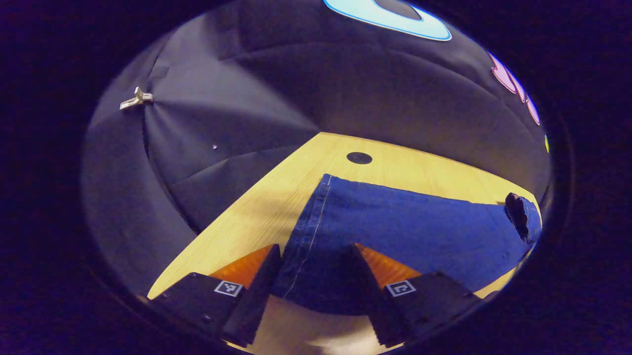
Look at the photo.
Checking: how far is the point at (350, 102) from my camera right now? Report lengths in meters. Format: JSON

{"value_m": 0.313}

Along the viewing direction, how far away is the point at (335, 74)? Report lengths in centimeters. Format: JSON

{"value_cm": 26.6}

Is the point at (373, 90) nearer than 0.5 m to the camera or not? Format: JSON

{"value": true}

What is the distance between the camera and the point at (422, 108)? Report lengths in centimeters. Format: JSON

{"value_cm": 25.0}

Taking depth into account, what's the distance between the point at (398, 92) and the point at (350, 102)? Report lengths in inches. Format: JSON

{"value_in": 4.5}

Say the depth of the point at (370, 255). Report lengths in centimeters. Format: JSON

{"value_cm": 10.6}

